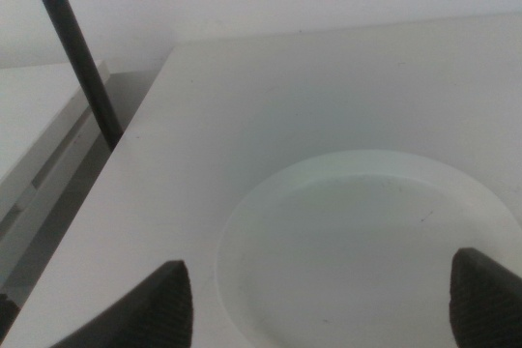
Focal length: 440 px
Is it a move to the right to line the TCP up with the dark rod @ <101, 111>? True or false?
false
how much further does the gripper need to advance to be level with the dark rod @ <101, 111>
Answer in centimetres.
around 31.3 cm
